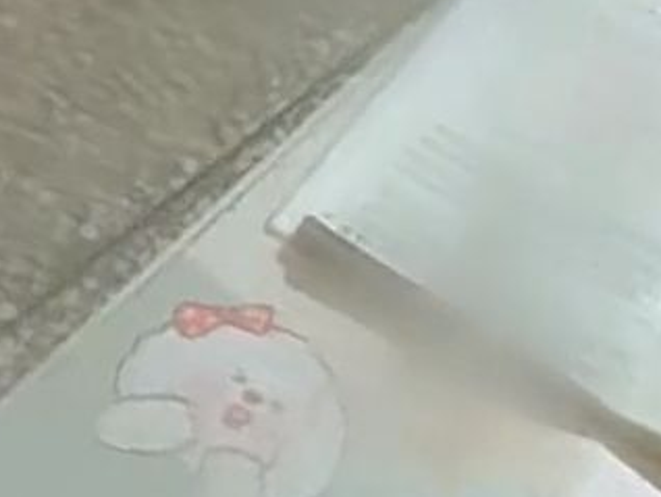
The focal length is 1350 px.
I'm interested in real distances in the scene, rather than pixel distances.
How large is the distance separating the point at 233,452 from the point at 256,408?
0.060 feet

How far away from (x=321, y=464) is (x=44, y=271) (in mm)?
360

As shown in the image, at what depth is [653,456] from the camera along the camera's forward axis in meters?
0.487

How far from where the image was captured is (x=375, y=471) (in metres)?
0.487

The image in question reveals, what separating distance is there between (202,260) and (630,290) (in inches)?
6.53

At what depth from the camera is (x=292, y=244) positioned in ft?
1.759

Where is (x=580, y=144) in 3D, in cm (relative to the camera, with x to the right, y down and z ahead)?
(10.3, -4.3, 55.1)

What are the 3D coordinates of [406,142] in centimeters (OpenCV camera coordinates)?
(3.1, -4.4, 55.6)

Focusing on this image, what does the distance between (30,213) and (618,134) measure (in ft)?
1.335

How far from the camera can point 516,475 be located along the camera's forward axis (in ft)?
1.572

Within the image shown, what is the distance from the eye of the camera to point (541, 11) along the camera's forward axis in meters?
0.584

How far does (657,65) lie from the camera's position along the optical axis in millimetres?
564

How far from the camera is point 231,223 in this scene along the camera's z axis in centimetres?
54.0

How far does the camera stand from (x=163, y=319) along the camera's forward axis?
51.6cm

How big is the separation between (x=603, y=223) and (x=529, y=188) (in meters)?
0.034

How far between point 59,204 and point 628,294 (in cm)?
42.1

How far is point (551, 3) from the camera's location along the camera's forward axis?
584 mm

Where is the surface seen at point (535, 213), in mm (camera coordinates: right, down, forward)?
(82, -14, 538)
